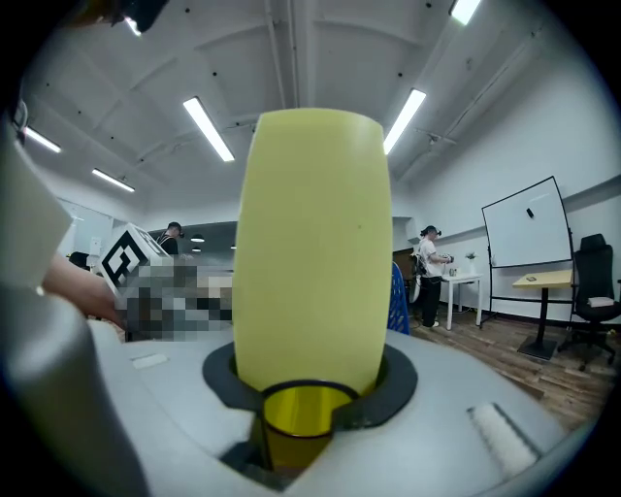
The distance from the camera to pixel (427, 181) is 2.59 metres.
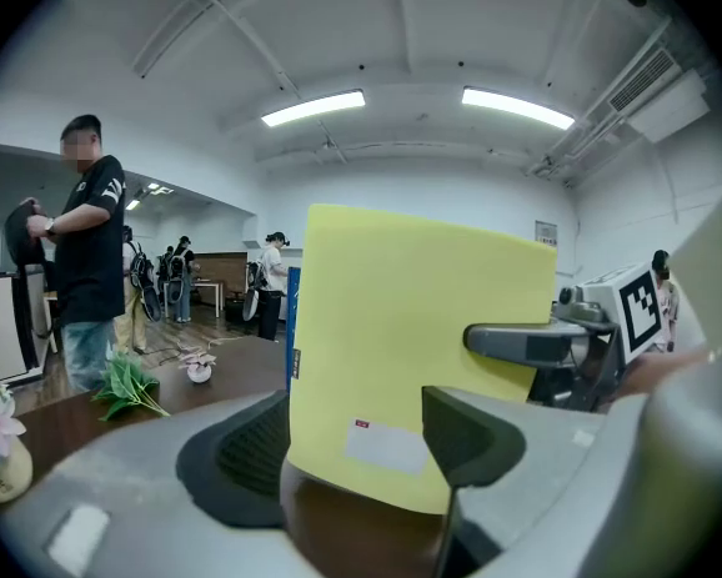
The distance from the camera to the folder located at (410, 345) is 0.17 metres.
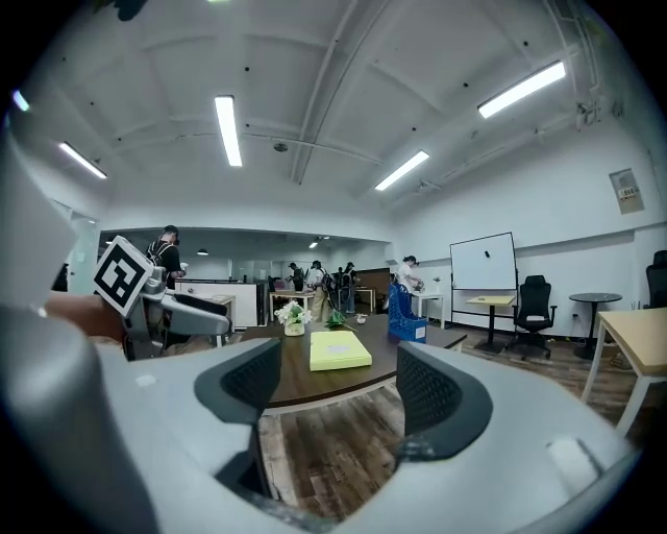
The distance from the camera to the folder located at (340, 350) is 0.61 metres.
